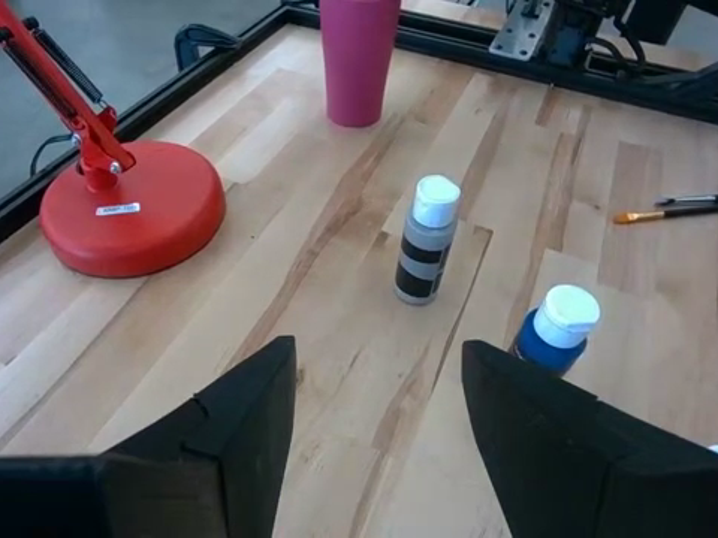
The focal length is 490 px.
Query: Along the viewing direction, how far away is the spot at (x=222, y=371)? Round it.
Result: 13 in
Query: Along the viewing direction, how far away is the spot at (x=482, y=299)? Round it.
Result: 15 in
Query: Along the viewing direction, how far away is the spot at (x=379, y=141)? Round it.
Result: 20 in
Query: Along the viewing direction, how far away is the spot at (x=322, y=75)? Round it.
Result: 23 in
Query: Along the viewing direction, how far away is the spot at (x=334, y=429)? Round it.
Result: 12 in
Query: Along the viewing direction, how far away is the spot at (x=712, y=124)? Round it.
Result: 22 in
